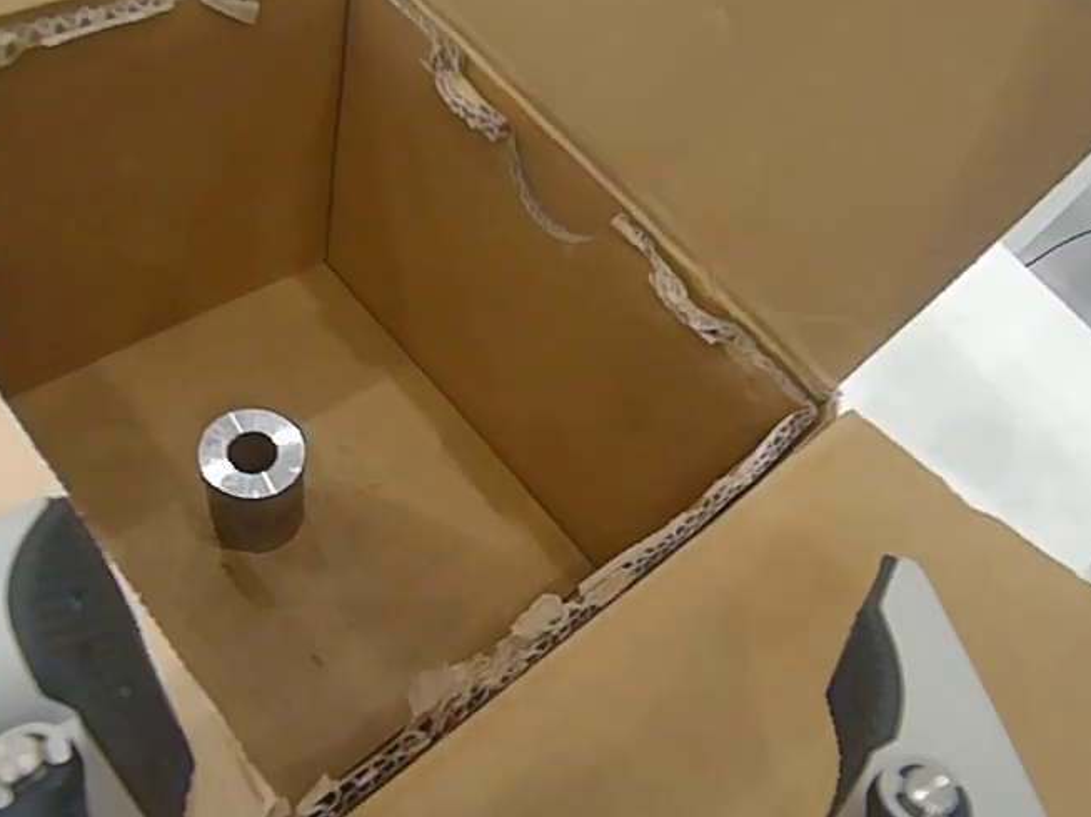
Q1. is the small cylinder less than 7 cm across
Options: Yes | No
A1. Yes

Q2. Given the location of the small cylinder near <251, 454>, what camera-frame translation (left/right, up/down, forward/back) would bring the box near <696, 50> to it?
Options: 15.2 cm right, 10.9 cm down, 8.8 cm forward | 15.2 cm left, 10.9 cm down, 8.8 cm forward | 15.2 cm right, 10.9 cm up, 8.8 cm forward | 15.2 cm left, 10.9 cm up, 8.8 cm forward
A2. 15.2 cm left, 10.9 cm down, 8.8 cm forward

